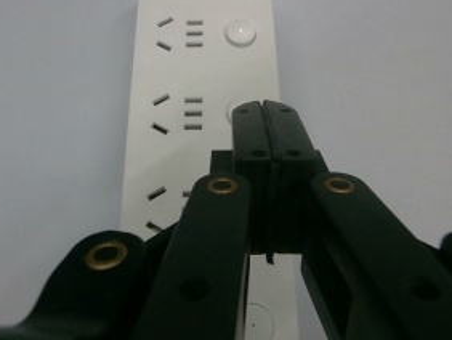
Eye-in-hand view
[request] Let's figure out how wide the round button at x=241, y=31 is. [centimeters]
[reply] 1.4 cm
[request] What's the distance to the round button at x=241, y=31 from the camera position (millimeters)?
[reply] 170 mm
